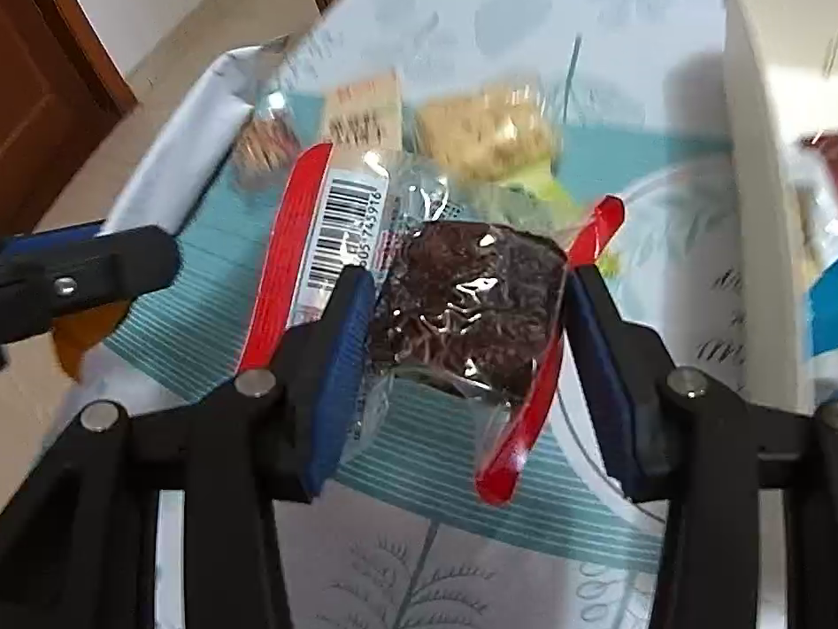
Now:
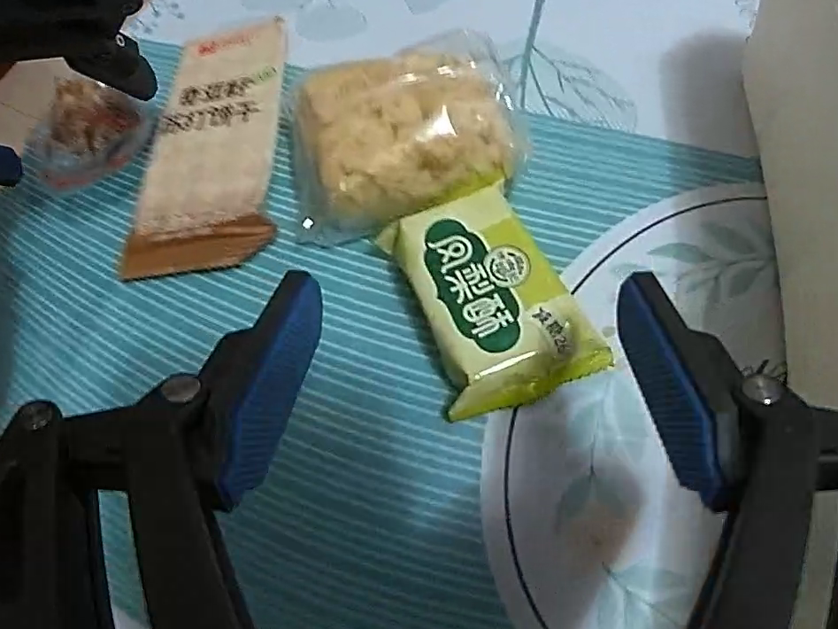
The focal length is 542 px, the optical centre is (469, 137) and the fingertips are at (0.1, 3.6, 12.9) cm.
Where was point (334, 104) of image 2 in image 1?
[438, 124]
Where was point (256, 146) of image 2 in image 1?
[388, 155]
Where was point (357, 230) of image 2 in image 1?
[457, 198]
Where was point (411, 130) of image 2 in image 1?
[489, 136]
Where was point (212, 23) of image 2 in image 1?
[343, 75]
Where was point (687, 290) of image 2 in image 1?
[674, 227]
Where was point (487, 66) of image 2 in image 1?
[536, 94]
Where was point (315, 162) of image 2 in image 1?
[429, 159]
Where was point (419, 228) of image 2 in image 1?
[496, 192]
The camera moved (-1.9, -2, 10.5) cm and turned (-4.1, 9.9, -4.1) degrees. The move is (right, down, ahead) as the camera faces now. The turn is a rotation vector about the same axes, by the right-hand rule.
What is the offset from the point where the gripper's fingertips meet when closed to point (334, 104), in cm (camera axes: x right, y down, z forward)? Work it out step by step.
In image 1: (438, 124)
Lens distortion: small
With the camera's turn undone = (438, 124) rotated by (4.1, -9.9, 4.1) degrees = (344, 78)
Shift in y = 78 - 104 = -26 px
Pixels from centre = 78 - 137 = -59 px
Depth = (focal length * move down - pixels from centre * move ahead) / shift = (542 * (-2) - (-59) * 10.5) / (-26) = (-1084 - (-619.5)) / (-26) = -464.5 / (-26) = 17.9 cm
Right of the camera = (x - centre x) * depth / focal length = (334 - 469) * 17.9 / 542 = -4.5 cm
Down from the camera = (y - centre y) * depth / focal length = (104 - 137) * 17.9 / 542 = -1.1 cm
From the fingertips = (right, down, depth) - fingertips = (-4.5, -1.1, 17.9) - (0.1, 3.6, 12.9) = (-4.6, -4.7, 5.0) cm
Would the fingertips close on that exact spot? no
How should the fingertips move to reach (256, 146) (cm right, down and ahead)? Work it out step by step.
In image 1: (388, 155)
Lens distortion: small
With the camera's turn undone = (388, 155) rotated by (4.1, -9.9, 4.1) degrees = (289, 107)
Shift in y = 107 - 146 = -39 px
Pixels from centre = 107 - 137 = -30 px
Depth = (focal length * move down - pixels from centre * move ahead) / shift = (542 * (-2) - (-30) * 10.5) / (-39) = (-1084 - (-315)) / (-39) = -769 / (-39) = 19.7 cm
Right of the camera ≈ -8.2 cm
Down from the camera ≈ 0.4 cm
From the fingertips = (right, down, depth) - fingertips = (-8.2, 0.4, 19.7) - (0.1, 3.6, 12.9) = (-8.3, -3.2, 6.8) cm
Would the fingertips close on that exact spot? no
